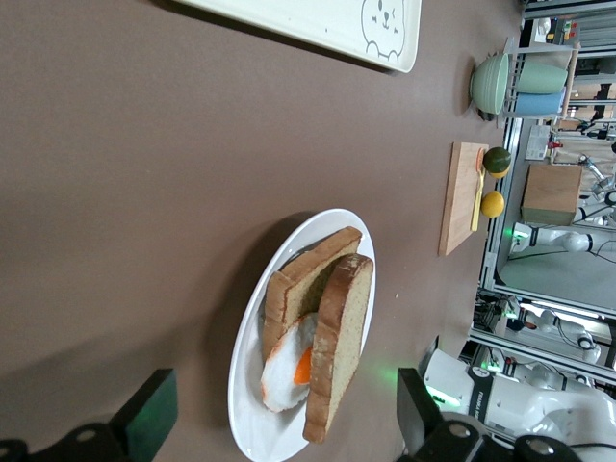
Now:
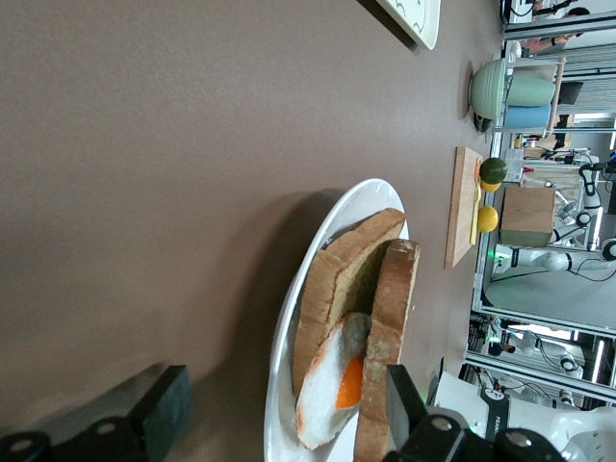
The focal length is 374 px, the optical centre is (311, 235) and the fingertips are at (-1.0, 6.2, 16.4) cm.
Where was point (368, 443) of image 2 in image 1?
[314, 410]
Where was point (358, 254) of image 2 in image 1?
[308, 273]
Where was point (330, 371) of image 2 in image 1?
[288, 357]
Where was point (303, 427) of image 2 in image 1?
[267, 397]
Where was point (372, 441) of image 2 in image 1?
[318, 409]
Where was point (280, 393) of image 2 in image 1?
[250, 370]
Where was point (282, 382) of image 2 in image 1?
[253, 362]
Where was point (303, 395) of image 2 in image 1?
[265, 374]
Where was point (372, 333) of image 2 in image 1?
[316, 332]
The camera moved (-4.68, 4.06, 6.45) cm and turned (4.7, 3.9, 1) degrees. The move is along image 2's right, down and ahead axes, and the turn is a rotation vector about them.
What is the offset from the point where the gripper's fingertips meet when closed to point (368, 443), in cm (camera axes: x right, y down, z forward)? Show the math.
Match in image 1: (314, 410)
Lens distortion: small
Corrected for the turn = (314, 410) rotated by (-4.7, -3.9, -1) degrees = (292, 449)
Disparity in x = 292 - 368 = -76 px
Pixels from centre = 292 - 311 = -19 px
Depth = (focal length * move right - pixels from centre * move ahead) / disparity = (374 * (-4.68) - (-19) * 6.45) / (-76) = (-1750.32 - (-122.55)) / (-76) = -1627.77 / (-76) = 21.4 cm
Right of the camera = (x - centre x) * depth / focal length = (368 - 311) * 21.4 / 374 = 3.3 cm
Down from the camera = (y - centre y) * depth / focal length = (443 - 235) * 21.4 / 374 = 11.9 cm
From the fingertips = (right, down, depth) - fingertips = (3.3, 11.9, 21.4) - (-1.0, 6.2, 16.4) = (4.3, 5.7, 5.0) cm
Is that point where the fingertips would close? no
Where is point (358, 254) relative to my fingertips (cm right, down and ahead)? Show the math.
Match in image 1: (308, 273)
Lens distortion: small
Corrected for the turn = (308, 273) rotated by (-4.7, -3.9, -1) degrees = (283, 305)
Disparity in x = 283 - 358 = -75 px
Pixels from centre = 283 - 311 = -28 px
Depth = (focal length * move right - pixels from centre * move ahead) / disparity = (374 * (-4.68) - (-28) * 6.45) / (-75) = (-1750.32 - (-180.6)) / (-75) = -1569.72 / (-75) = 20.9 cm
Right of the camera = (x - centre x) * depth / focal length = (358 - 311) * 20.9 / 374 = 2.6 cm
Down from the camera = (y - centre y) * depth / focal length = (254 - 235) * 20.9 / 374 = 1.1 cm
From the fingertips = (right, down, depth) - fingertips = (2.6, 1.1, 20.9) - (-1.0, 6.2, 16.4) = (3.6, -5.1, 4.5) cm
Is that point where the fingertips would close? no
